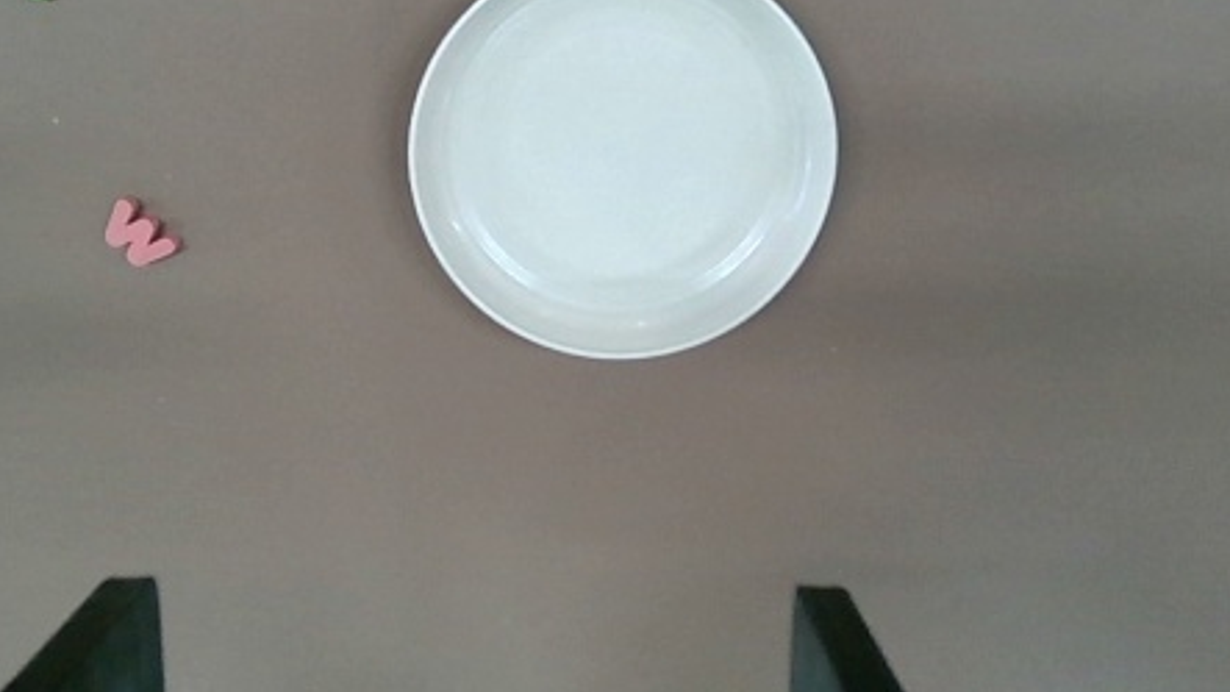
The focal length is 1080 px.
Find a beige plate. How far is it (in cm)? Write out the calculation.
Location: (620, 151)
Opposite edges: (406, 152), (837, 152)
Span in pixels = 837 - 406 = 431 px
Physical span ≈ 20.1 cm
Depth = focal length × physical span / span in pixels = 1080 × 20.1 / 431 = 50.4 cm
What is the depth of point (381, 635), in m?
0.61
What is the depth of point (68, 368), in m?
0.56
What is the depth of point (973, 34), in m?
0.51
